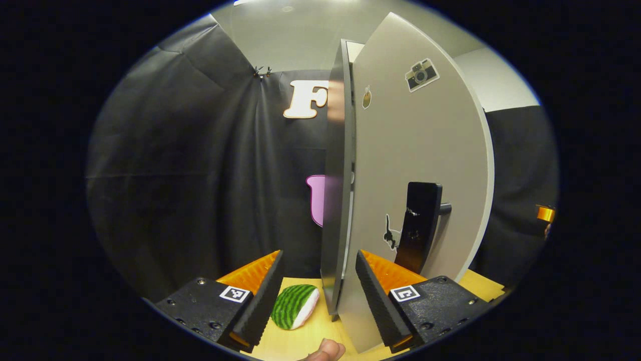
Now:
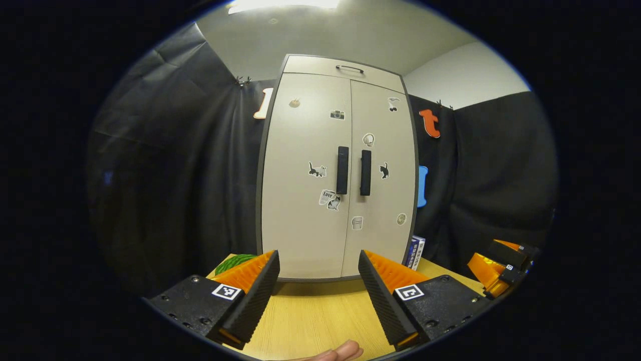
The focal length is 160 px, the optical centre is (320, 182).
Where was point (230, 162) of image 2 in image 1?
[258, 171]
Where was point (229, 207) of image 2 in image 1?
[261, 223]
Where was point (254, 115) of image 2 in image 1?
[284, 114]
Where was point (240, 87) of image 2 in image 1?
[260, 80]
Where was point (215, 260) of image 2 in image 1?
hidden
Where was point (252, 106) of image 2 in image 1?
[278, 102]
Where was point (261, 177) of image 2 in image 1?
[350, 215]
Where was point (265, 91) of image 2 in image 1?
[294, 84]
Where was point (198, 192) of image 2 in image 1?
[224, 211]
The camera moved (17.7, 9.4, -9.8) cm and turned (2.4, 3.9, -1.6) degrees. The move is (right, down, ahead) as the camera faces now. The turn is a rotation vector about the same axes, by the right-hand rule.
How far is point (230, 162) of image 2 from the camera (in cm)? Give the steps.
In image 1: (258, 171)
Lens distortion: too large to triangulate
Depth ~ 84.6 cm
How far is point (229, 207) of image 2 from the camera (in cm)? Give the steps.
In image 1: (261, 223)
Lens distortion: too large to triangulate
Depth ~ 82.4 cm
